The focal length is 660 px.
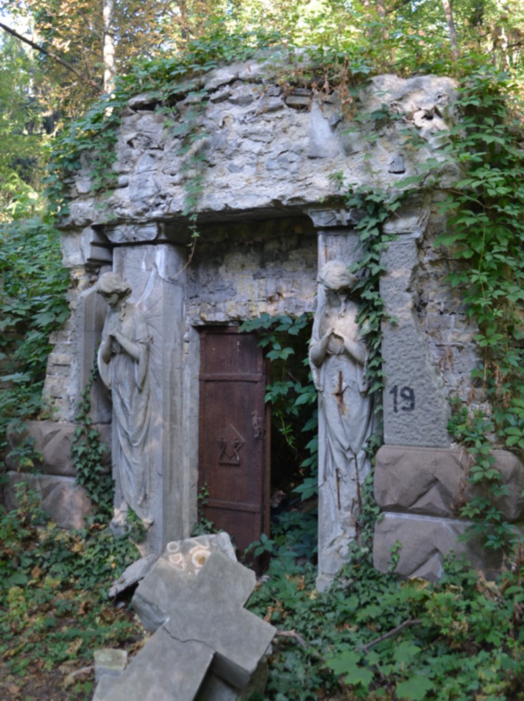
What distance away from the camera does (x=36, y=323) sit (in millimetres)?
5785

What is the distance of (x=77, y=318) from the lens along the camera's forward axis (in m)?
5.43

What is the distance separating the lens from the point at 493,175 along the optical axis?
12.8ft

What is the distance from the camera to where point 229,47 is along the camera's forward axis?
4.80 m

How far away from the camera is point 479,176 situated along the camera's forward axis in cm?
394

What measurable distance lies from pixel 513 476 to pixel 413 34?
3090 millimetres

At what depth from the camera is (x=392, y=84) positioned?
166 inches

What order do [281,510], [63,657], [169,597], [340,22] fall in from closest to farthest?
1. [169,597]
2. [63,657]
3. [340,22]
4. [281,510]

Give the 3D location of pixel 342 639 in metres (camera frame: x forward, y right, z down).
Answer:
(3.72, 0.46, 1.64)

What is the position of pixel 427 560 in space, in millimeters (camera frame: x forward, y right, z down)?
(3904, 986, 1247)

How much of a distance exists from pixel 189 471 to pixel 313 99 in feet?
9.74

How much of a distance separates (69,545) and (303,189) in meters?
3.27

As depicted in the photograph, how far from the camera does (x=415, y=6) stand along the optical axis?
10.7 meters

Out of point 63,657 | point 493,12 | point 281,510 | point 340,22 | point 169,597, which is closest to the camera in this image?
point 169,597

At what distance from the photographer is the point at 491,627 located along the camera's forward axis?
3.30 meters

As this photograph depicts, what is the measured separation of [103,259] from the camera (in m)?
5.46

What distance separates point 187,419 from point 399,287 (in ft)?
7.00

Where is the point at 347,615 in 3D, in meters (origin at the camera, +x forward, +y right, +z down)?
(3.96, 0.52, 1.60)

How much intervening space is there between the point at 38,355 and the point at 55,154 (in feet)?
5.80

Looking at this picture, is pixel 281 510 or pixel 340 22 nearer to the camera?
pixel 340 22

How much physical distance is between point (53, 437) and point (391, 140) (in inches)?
138

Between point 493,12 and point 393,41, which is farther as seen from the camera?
point 493,12

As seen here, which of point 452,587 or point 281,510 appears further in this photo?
point 281,510
